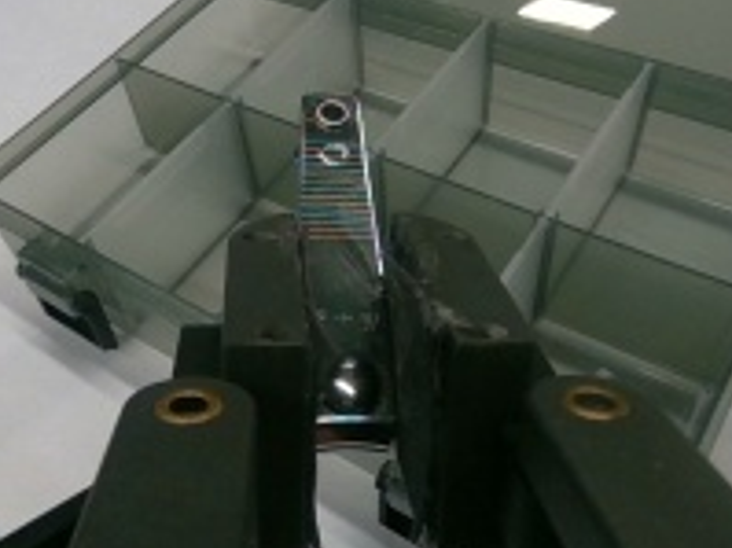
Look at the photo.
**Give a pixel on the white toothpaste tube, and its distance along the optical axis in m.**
Not in the image.

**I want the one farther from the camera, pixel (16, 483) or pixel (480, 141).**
Pixel (480, 141).

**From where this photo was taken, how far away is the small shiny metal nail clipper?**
Approximately 0.123 metres.

